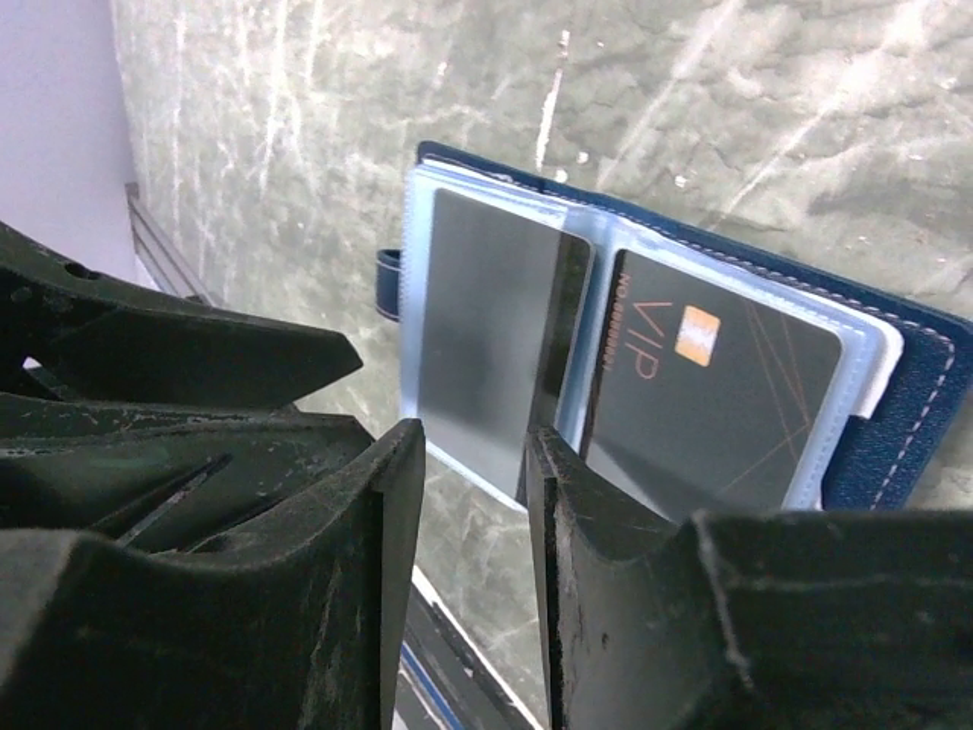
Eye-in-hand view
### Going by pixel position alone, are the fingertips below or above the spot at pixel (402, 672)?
In the image, the fingertips are above the spot at pixel (402, 672).

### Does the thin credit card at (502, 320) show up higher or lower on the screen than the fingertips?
The thin credit card at (502, 320) is higher in the photo.

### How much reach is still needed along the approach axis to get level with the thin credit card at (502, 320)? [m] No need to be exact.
0.03 m or so.

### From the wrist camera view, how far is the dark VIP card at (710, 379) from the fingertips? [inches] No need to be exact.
I'd put it at 2 in.

